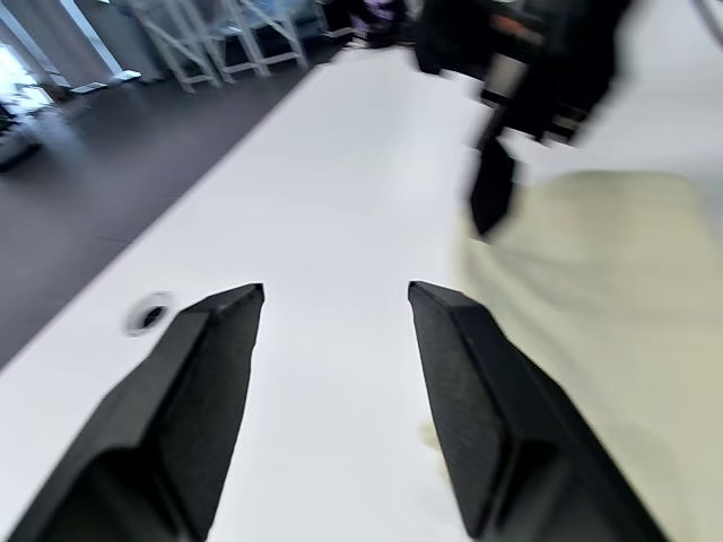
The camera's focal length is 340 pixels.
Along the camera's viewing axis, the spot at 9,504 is 26.3 cm out.
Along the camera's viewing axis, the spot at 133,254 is 47.9 cm out.
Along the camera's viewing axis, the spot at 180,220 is 51.2 cm out.
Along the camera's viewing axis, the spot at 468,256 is 31.4 cm out.
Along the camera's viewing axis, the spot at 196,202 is 54.1 cm out.
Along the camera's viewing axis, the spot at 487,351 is 6.3 cm out.
